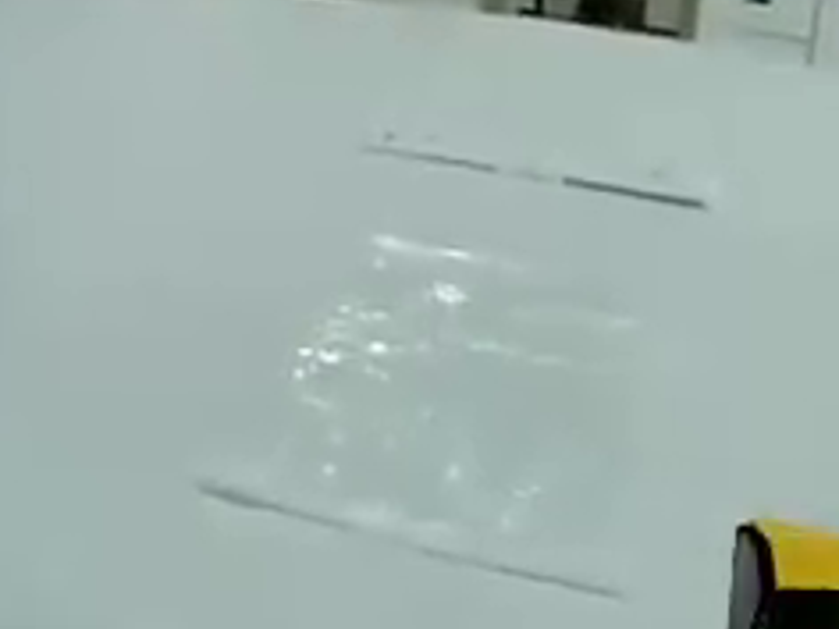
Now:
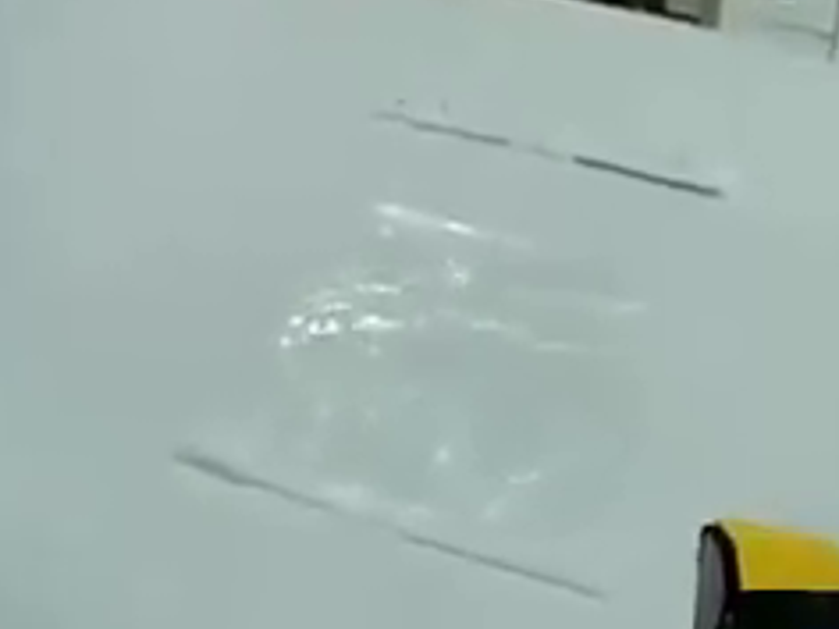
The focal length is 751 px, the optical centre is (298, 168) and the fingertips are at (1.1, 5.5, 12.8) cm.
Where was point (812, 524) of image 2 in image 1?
out of view
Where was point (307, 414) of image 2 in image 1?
[319, 440]
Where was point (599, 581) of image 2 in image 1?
[619, 584]
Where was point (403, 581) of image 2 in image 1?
[424, 594]
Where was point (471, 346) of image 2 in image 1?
[472, 367]
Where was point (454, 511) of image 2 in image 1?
[470, 525]
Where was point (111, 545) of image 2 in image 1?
[131, 574]
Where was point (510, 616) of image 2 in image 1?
[532, 623]
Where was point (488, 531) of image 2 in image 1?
[504, 542]
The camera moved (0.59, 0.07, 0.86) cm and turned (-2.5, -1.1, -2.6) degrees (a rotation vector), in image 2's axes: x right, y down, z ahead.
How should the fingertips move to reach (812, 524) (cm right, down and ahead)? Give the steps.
Match in image 1: out of view, so can't triangulate
Estimated depth: about 22.7 cm
Right of the camera: about 20.9 cm
Down from the camera: about 14.5 cm
Offset = (right, down, depth) - fingertips = (20.9, 14.5, 22.7) - (1.1, 5.5, 12.8) = (19.8, 9.0, 9.9) cm
Is that point where the fingertips would close? no
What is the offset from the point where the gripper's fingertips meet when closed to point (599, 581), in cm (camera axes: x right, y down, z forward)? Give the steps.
Match in image 1: (619, 584)
Lens distortion: too large to triangulate
Estimated depth: about 21.9 cm
Right of the camera: about 10.5 cm
Down from the camera: about 14.5 cm
Offset = (right, down, depth) - fingertips = (10.5, 14.5, 21.9) - (1.1, 5.5, 12.8) = (9.4, 9.0, 9.1) cm
Is that point where the fingertips would close? no
